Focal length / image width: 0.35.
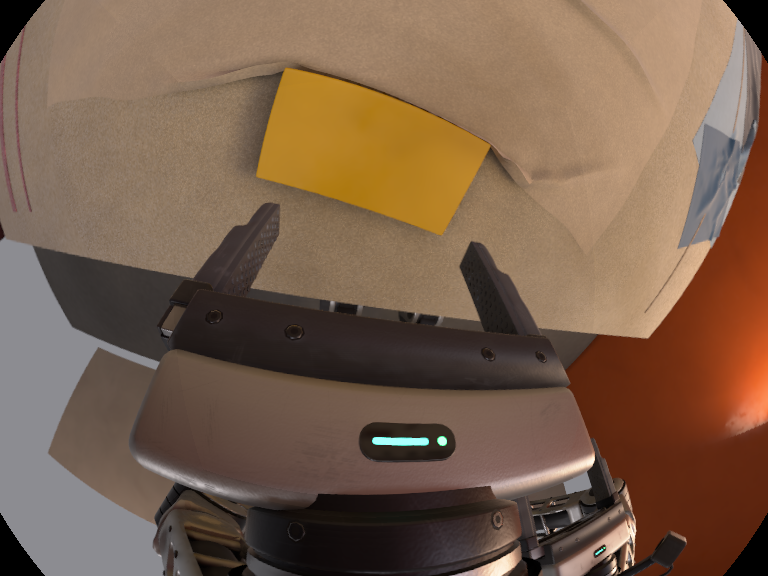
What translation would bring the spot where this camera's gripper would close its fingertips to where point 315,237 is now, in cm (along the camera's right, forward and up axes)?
(-8.0, 17.0, 3.3)

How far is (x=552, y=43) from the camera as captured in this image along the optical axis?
0.547ft

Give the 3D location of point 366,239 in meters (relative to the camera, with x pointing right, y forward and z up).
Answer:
(-0.022, 0.326, 0.060)

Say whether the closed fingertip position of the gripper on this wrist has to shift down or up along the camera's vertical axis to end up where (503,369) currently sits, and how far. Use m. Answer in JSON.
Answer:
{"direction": "down", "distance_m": 0.052}

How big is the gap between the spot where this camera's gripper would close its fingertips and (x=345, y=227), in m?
0.175

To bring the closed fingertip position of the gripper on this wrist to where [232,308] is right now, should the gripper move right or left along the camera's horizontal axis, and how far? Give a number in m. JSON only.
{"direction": "left", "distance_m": 0.033}

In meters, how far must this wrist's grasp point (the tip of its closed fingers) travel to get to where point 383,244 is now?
0.184

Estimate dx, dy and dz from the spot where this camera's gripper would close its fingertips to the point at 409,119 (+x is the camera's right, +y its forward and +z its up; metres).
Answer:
(0.029, 0.070, 0.131)

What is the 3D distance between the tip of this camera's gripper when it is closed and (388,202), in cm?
13.9

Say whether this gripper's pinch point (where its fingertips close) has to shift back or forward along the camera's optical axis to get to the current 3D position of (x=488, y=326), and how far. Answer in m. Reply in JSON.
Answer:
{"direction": "back", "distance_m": 0.029}

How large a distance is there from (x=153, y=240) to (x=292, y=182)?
0.855 ft

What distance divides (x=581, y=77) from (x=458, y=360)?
0.369m

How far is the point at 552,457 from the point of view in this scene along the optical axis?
45 millimetres

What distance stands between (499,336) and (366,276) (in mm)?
294

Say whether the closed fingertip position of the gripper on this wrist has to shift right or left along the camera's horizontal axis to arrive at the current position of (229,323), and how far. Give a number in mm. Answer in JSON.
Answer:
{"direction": "left", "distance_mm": 32}

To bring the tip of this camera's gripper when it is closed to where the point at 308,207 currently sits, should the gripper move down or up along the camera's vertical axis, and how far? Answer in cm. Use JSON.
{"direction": "up", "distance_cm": 6.4}

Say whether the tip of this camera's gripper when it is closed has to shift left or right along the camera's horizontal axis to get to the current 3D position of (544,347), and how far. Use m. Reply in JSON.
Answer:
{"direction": "right", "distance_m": 0.057}

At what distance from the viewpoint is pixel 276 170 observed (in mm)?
243

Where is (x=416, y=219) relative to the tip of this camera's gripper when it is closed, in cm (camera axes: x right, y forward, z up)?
(4.0, 13.9, 4.6)

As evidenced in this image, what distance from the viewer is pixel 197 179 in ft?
0.836
